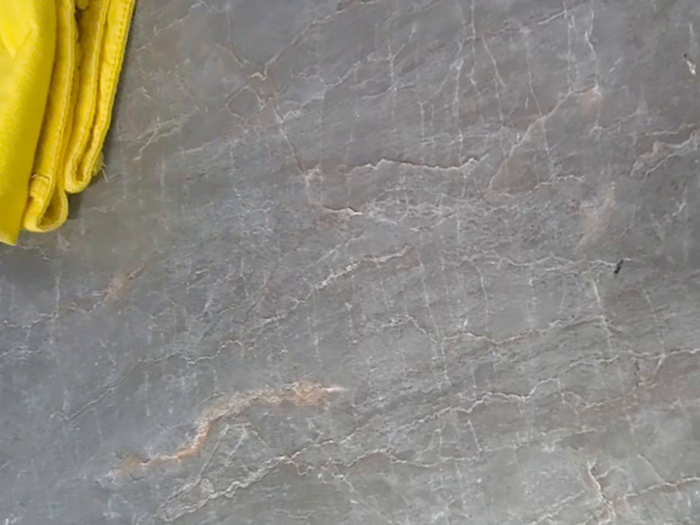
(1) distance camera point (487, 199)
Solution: 260 mm
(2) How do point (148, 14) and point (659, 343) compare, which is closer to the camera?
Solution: point (659, 343)
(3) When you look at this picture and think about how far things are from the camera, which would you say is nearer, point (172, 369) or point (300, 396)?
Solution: point (300, 396)
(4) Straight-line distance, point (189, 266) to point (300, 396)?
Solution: 107 mm
